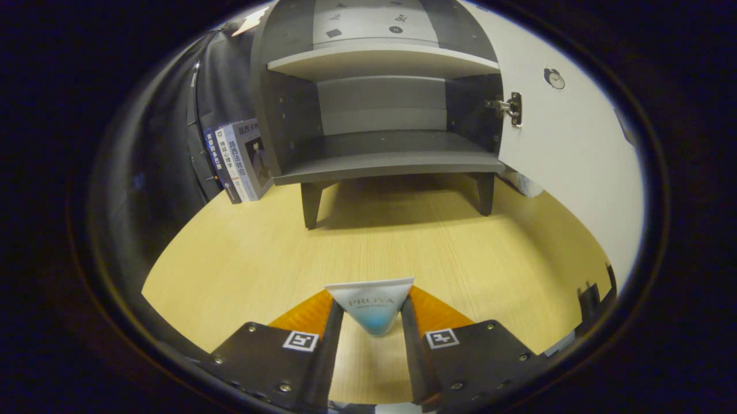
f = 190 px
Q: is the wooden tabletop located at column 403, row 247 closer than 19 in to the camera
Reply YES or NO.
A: YES.
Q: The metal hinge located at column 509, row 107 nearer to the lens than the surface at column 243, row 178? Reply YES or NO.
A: YES.
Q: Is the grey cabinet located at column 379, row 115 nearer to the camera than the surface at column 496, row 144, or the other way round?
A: The surface at column 496, row 144.
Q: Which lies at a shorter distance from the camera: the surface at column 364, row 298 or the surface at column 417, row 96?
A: The surface at column 364, row 298.
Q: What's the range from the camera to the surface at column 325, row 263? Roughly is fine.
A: 11 in.
